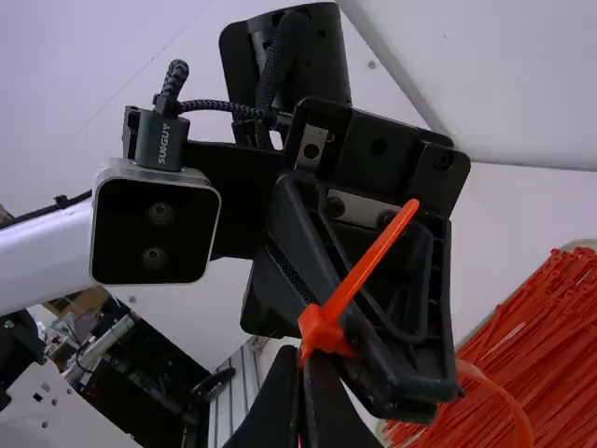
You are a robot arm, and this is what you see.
How far is the surface at 450,426 from where the picture was taken? (in cm)
Answer: 41.4cm
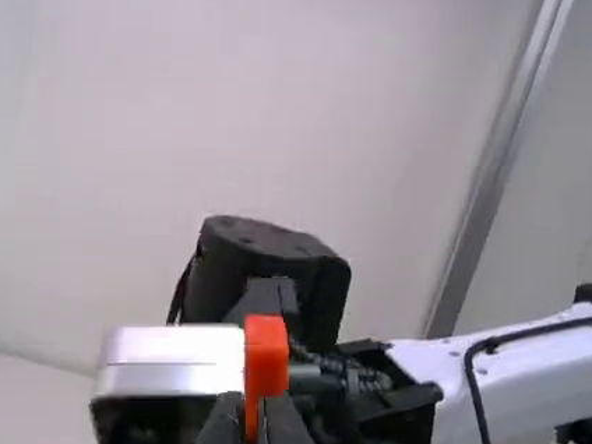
How far is the surface at 92,17 from where the picture was taken? (in cm)
Answer: 86.7cm
